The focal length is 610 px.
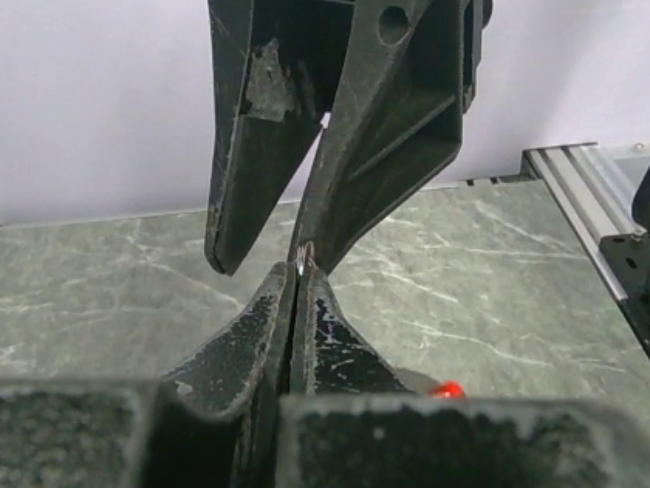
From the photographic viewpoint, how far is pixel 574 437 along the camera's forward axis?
1.35 inches

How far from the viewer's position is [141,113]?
0.717m

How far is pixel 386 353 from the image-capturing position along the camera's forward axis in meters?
0.524

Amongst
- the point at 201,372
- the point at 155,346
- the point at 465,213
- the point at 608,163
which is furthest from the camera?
the point at 608,163

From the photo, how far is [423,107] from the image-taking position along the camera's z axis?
185 mm

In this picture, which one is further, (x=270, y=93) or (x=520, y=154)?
(x=520, y=154)

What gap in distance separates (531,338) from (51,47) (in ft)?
1.925

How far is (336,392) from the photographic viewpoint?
0.253 feet

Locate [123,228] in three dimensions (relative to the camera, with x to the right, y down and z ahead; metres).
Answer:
(-0.239, -0.019, 0.717)

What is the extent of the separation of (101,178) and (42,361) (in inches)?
11.28

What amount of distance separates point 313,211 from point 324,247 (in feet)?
0.033

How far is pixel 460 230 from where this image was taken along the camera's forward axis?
25.53 inches

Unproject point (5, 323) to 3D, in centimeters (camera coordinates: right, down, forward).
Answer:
(-31.7, 7.8, 60.4)

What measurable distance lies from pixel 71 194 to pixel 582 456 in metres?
0.829

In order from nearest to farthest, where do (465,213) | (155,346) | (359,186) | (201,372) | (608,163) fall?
(201,372), (359,186), (155,346), (465,213), (608,163)

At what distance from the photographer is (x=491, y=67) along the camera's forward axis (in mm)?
690

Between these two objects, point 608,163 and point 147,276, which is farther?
point 608,163

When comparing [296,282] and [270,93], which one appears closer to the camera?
[296,282]

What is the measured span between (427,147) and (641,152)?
63.9 centimetres

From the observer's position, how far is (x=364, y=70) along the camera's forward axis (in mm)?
156

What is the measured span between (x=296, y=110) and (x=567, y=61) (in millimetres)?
585

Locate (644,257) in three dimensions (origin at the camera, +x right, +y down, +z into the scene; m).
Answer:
(0.303, 0.013, 0.572)

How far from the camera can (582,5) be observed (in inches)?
25.51
